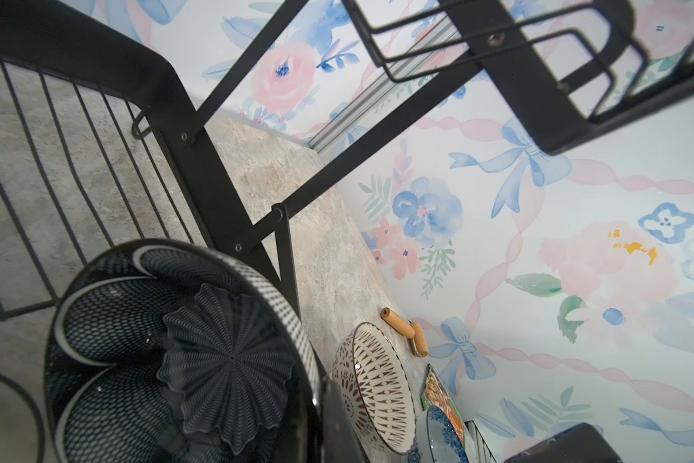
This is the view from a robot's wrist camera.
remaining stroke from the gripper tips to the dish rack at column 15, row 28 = 12.5 centimetres
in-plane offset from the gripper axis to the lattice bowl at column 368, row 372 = Right: 6.2 centimetres / down: 18.9 centimetres
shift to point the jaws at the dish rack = Left: 17.0 centimetres / up: 11.8 centimetres
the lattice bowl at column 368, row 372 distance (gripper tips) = 25.3 centimetres
